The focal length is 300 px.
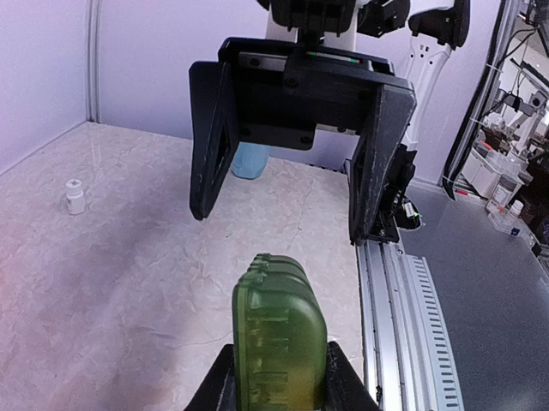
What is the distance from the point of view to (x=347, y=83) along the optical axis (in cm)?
14.4

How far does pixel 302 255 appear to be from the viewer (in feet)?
1.443

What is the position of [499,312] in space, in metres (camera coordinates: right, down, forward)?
(0.373, 0.179, 0.387)

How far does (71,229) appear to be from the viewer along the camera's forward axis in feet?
1.251

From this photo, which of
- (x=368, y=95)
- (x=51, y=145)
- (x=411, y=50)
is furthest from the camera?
(x=51, y=145)

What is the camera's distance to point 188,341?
0.961ft

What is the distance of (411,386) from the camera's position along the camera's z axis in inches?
10.97

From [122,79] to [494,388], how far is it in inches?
40.10

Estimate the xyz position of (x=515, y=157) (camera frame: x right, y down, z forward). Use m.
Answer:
(1.029, -0.206, 1.002)

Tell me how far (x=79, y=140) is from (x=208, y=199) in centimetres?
66.0

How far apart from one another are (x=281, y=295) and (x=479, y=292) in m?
0.510

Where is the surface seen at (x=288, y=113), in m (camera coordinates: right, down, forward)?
(0.008, -0.056, 0.178)

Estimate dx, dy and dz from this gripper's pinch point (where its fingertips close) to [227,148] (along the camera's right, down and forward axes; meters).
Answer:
(-0.028, -0.083, 0.074)

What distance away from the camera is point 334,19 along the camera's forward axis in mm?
109

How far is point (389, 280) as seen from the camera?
16.64 inches

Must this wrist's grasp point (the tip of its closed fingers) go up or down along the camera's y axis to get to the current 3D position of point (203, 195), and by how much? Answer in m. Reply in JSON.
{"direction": "up", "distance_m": 0.055}

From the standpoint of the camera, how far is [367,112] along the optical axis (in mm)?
161

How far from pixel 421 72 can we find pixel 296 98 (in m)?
0.374

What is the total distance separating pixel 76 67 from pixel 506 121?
1.503m

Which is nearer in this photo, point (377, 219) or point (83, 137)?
point (377, 219)

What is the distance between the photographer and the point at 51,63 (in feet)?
1.742

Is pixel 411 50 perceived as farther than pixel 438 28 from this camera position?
Yes

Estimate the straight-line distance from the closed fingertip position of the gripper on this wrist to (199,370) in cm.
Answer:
22.1

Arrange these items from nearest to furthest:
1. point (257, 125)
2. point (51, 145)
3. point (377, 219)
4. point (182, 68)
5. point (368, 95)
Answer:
point (368, 95)
point (257, 125)
point (377, 219)
point (51, 145)
point (182, 68)

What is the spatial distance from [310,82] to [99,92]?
83.8cm

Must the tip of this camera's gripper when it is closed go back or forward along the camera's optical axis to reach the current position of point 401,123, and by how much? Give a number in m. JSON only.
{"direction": "forward", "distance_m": 0.038}
